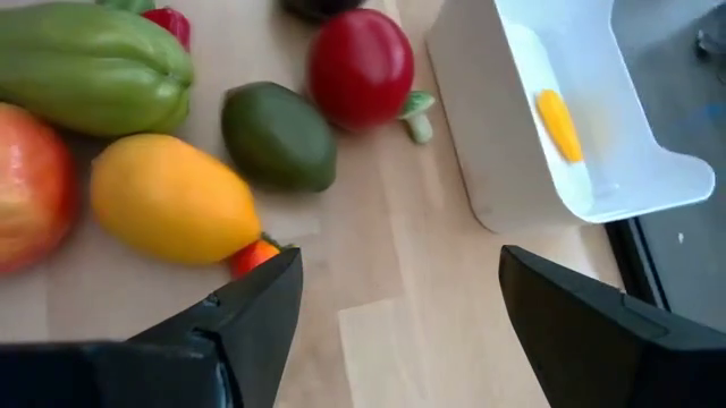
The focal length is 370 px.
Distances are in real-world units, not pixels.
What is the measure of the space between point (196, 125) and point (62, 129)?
2.61 inches

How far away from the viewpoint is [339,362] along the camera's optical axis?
21.6 cm

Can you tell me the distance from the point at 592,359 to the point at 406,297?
175 millimetres

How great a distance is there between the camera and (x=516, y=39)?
1.080ft

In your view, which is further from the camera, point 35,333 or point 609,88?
point 609,88

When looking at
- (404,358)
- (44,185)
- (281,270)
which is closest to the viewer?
(281,270)

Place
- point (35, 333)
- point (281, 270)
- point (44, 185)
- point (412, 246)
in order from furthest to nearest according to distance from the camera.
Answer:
point (412, 246) > point (35, 333) > point (44, 185) > point (281, 270)

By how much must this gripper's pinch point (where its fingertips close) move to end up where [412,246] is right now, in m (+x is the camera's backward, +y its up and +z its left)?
(-0.141, -0.009, -0.023)

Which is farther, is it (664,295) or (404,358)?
(664,295)

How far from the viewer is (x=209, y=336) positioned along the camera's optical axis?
0.202ft

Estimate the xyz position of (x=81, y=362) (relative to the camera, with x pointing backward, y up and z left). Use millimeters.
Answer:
(-37, -16, 28)

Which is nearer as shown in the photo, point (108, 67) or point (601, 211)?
point (108, 67)

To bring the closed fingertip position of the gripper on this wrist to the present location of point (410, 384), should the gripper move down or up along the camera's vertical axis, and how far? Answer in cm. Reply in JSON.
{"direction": "down", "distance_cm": 9.2}

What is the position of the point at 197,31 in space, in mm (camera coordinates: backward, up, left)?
(-239, 113, 107)

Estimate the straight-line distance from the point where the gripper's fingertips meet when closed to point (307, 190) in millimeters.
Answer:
109

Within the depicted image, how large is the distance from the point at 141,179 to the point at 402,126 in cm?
17.5

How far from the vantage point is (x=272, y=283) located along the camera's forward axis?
0.083m

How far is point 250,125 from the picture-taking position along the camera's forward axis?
19.1cm

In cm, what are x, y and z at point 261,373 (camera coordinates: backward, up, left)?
(-7.9, -3.6, 2.1)

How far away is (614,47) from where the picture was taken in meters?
0.285

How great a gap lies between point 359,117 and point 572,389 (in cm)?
17.8

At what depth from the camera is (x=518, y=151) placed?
21.7 cm

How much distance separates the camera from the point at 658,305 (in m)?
0.286

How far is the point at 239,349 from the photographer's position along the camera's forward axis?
0.068m

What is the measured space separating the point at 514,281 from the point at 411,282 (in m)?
0.150

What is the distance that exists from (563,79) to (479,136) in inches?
5.52

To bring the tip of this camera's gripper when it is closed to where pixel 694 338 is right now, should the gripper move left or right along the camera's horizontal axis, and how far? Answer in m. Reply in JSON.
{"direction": "right", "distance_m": 0.042}
